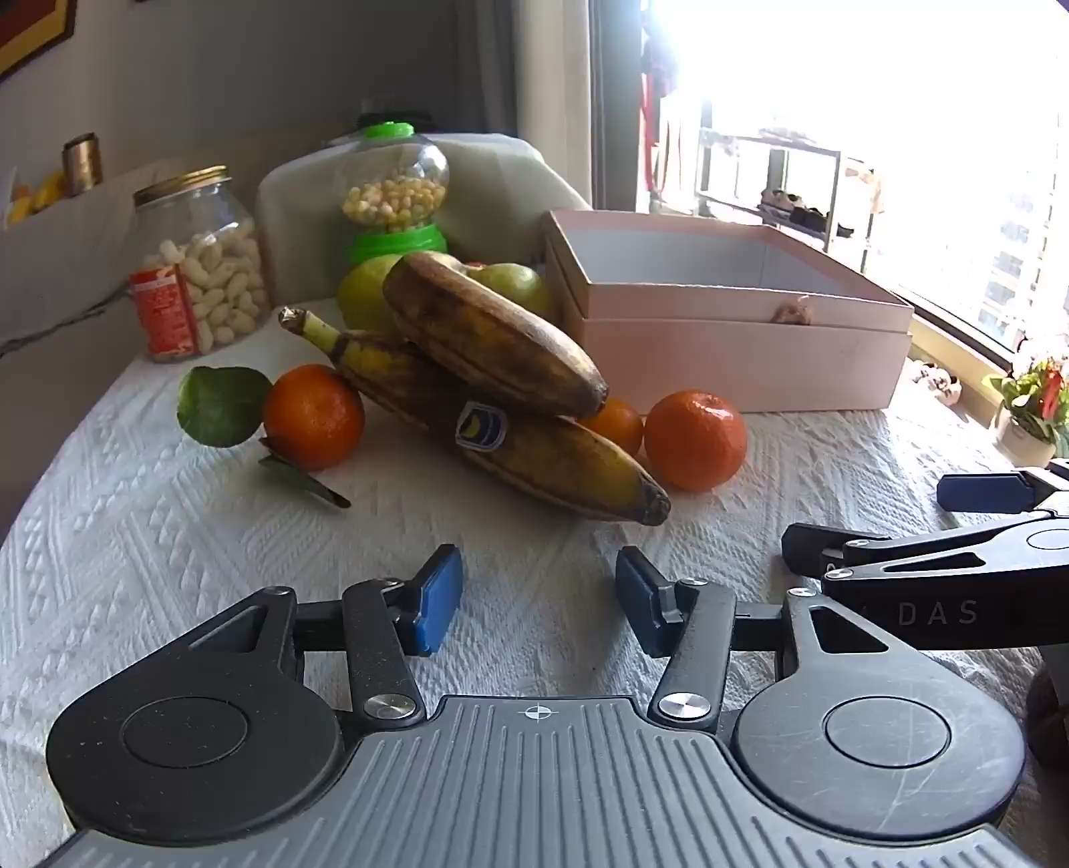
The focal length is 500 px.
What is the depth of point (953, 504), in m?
0.176
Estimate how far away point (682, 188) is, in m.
2.903
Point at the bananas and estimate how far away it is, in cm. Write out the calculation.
Pixel: (511, 395)
Endpoints: (467, 381), (518, 306)
Apparent size = sqrt((518 - 467)^2 + (381 - 306)^2) = 91 px
True size: about 3.3 cm
Depth = focal length * true size / apparent size = 500 * 3.3 / 91 = 18.1 cm
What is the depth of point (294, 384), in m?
0.192
